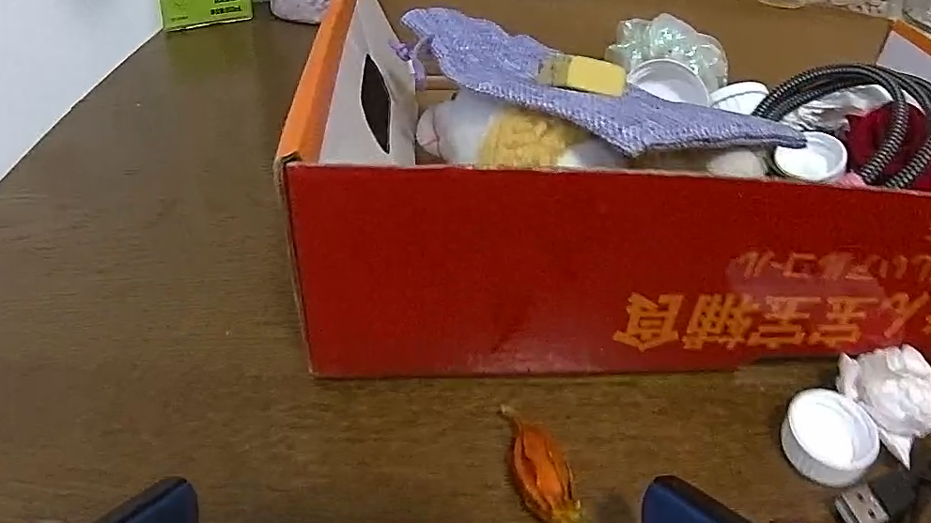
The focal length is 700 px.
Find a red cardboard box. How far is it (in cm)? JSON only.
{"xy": [663, 284], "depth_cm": 18.1}
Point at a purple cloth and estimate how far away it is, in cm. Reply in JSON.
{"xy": [569, 96], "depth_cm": 20.8}
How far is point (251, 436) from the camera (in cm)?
19.2
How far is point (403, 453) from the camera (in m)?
0.187
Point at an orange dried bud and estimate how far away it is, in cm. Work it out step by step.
Pixel: (541, 467)
Opposite edges: (511, 482), (563, 457)
Size in the image = √((563 - 511)² + (482 - 457)²) = 58 px
Actual size ≈ 1.4 cm
Distance from the camera = focal length × actual size / size in the image = 700 × 1.4 / 58 = 16.9 cm
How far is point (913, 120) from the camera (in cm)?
21.2
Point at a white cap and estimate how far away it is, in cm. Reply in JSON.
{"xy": [830, 436], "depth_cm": 17.3}
